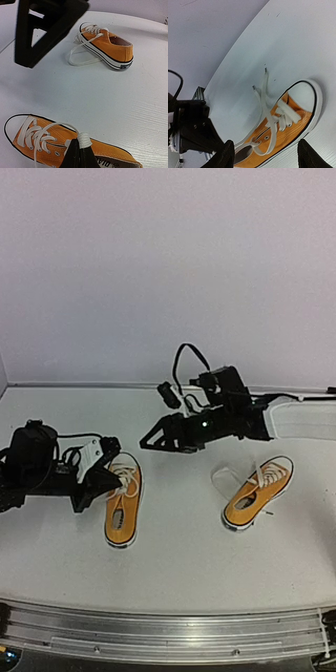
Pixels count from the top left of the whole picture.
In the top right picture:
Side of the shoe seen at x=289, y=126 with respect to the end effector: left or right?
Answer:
right
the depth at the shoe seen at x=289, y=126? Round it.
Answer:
approx. 20 centimeters
